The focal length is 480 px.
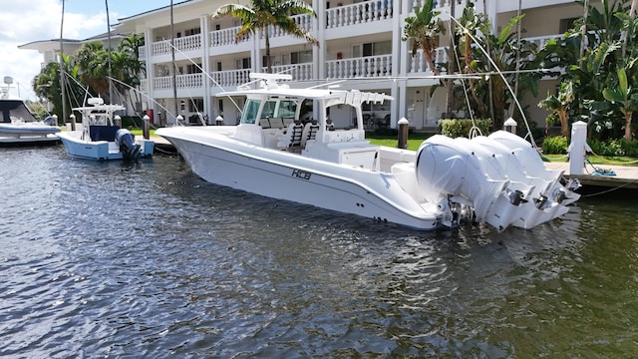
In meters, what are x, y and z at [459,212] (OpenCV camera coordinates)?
(2.44, 0.58, 8.39)

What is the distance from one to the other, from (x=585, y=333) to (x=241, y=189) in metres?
8.44

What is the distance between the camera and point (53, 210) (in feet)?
35.6

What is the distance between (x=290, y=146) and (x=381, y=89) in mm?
12264

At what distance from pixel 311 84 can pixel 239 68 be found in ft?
28.2

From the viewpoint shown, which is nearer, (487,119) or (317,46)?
(487,119)

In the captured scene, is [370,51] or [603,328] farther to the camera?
[370,51]

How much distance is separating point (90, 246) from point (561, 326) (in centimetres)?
721

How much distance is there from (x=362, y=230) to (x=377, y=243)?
0.71 m

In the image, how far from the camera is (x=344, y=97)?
35.0 ft

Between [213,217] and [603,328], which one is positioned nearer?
[603,328]

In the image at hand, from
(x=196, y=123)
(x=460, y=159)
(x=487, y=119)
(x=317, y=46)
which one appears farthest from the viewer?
(x=196, y=123)

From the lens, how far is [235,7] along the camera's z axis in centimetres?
1936

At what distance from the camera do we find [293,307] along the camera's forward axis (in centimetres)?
579

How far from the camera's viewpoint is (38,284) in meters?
6.62

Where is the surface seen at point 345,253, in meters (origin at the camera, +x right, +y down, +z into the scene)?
(0.42, 1.18, 7.65)

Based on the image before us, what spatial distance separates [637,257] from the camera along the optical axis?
289 inches

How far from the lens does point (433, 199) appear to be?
8781 millimetres

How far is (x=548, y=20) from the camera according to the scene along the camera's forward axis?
62.7 feet

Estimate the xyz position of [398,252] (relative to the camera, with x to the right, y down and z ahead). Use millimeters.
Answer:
(1258, 1163, 7660)

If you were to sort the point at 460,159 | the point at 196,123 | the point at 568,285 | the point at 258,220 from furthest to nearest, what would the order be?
the point at 196,123, the point at 258,220, the point at 460,159, the point at 568,285

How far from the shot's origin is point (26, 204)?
11.5m

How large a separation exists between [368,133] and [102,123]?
12219mm
